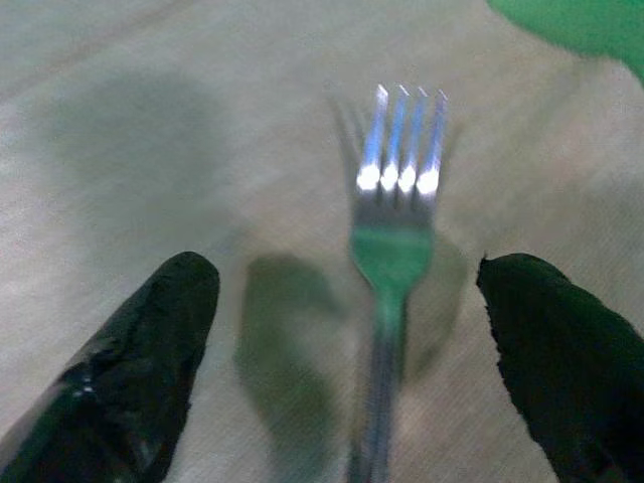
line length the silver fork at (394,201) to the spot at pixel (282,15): 0.11 m
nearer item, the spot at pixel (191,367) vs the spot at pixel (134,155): the spot at pixel (191,367)
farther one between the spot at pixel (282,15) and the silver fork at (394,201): the spot at pixel (282,15)
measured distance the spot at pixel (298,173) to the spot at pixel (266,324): 0.05 m
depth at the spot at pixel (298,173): 0.14 m
